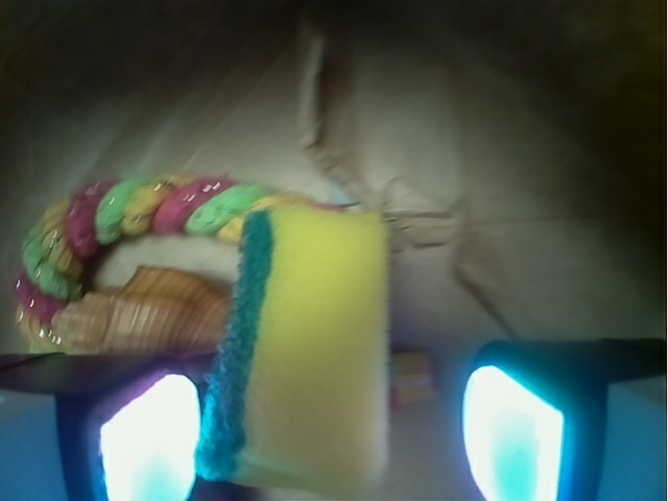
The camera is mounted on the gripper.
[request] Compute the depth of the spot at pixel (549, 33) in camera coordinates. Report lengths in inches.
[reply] 3.8 inches
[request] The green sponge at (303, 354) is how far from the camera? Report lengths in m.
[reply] 0.065 meters
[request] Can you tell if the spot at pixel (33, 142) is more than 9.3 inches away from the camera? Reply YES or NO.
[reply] NO
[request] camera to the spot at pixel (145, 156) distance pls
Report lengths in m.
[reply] 0.111 meters
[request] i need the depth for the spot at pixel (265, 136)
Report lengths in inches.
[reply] 4.2 inches
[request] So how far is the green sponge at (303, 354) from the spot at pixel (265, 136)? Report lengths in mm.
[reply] 71 millimeters
